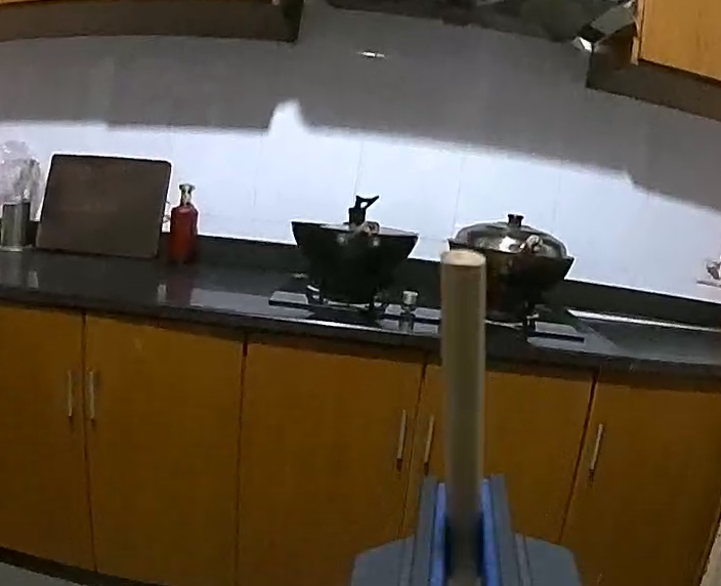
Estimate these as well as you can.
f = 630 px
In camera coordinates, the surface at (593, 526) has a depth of one hundred thirty-three centimetres.
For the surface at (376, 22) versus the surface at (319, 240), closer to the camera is the surface at (319, 240).
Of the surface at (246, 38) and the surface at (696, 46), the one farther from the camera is the surface at (246, 38).
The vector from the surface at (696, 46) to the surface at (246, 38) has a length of one hundred twenty-six centimetres.
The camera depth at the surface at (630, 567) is one hundred thirty-four centimetres.
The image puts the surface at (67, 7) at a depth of one hundred forty-eight centimetres.
